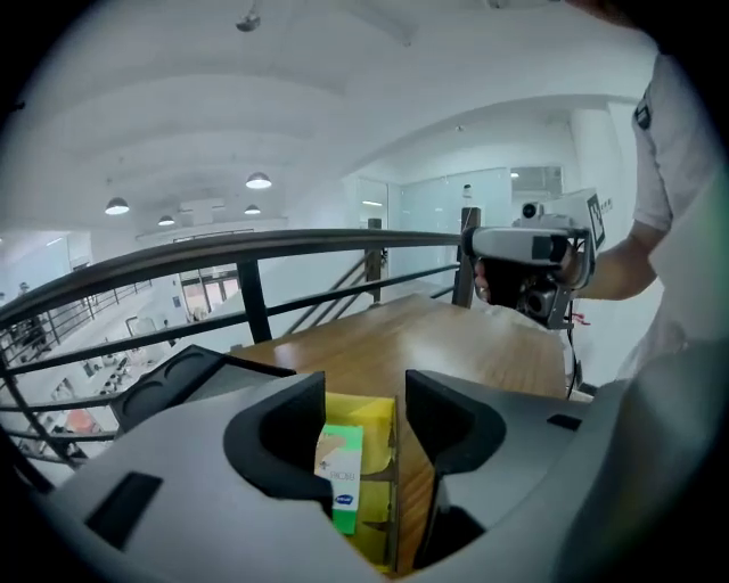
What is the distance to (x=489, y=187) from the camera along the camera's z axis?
3.31 meters

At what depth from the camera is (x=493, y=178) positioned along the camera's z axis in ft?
10.31

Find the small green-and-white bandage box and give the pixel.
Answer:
(340, 473)

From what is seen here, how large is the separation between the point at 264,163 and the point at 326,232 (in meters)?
6.60

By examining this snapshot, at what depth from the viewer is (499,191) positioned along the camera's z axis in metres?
3.17

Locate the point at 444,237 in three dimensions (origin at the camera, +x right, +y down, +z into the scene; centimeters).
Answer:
(49.1, -34.2, 99.9)

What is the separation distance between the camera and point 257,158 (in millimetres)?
4191

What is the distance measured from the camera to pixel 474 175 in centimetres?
346.5

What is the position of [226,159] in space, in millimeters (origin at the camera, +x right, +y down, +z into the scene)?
(-4409, -4162, 3708)

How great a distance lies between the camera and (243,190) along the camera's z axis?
5536 mm

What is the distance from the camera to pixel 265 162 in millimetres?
4465

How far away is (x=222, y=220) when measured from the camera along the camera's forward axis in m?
5.93
